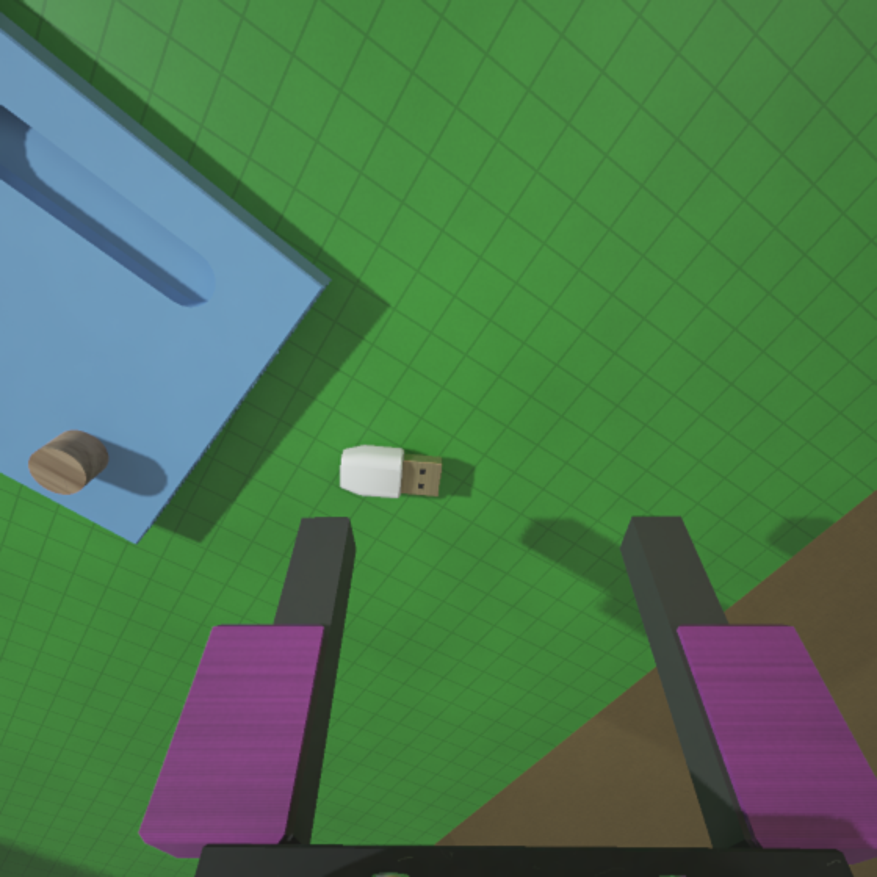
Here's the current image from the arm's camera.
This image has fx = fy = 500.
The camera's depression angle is 63 degrees.
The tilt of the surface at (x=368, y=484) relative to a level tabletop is 1 degree.
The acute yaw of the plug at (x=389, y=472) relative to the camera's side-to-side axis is 6 degrees.
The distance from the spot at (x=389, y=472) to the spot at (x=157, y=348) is 3 inches.
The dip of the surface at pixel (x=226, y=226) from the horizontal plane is 0 degrees.
